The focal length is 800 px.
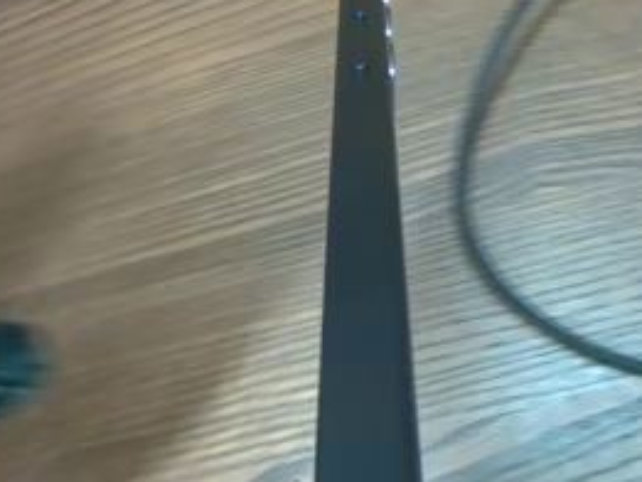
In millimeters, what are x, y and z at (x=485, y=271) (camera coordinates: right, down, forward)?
(64, 12, 303)

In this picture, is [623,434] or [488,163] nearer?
[623,434]

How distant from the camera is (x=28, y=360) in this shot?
187mm

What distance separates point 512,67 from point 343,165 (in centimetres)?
24.9

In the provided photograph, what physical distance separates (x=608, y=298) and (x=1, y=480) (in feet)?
0.806

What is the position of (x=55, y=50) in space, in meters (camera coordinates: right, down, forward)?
(-0.124, -0.090, 0.389)

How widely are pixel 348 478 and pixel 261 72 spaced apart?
0.307m

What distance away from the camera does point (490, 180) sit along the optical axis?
316 millimetres

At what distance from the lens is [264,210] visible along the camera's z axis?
33.6cm

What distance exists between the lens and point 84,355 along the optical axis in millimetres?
333

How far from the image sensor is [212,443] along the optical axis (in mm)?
308

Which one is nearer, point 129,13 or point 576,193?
point 576,193

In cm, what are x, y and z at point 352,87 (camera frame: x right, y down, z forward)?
(0.5, -2.2, 11.6)

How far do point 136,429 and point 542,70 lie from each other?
21.8 centimetres

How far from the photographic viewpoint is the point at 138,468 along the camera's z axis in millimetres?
312

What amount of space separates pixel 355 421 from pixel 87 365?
278mm

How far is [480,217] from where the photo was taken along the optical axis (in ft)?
1.024

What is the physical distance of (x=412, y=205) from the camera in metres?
0.321

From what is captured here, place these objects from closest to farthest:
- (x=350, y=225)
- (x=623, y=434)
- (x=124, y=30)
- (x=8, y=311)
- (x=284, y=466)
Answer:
(x=350, y=225) → (x=623, y=434) → (x=284, y=466) → (x=8, y=311) → (x=124, y=30)

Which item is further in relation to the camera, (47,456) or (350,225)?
(47,456)

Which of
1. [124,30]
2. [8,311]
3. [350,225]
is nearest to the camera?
[350,225]

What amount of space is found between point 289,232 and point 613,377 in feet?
0.455

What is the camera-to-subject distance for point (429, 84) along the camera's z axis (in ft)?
1.106
